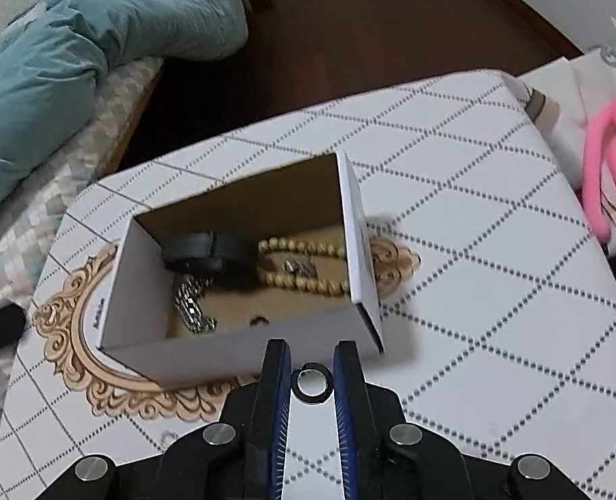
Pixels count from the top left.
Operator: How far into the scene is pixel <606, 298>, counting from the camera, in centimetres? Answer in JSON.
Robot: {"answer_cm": 22.2}
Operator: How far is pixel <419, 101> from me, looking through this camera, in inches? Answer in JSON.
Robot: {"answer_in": 15.4}
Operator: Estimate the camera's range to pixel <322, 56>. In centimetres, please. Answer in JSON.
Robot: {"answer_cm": 138.8}
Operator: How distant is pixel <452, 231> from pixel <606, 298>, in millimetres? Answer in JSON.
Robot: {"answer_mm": 124}
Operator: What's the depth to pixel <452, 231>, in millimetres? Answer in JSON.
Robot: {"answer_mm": 295}
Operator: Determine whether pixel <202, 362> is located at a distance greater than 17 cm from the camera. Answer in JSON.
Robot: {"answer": true}
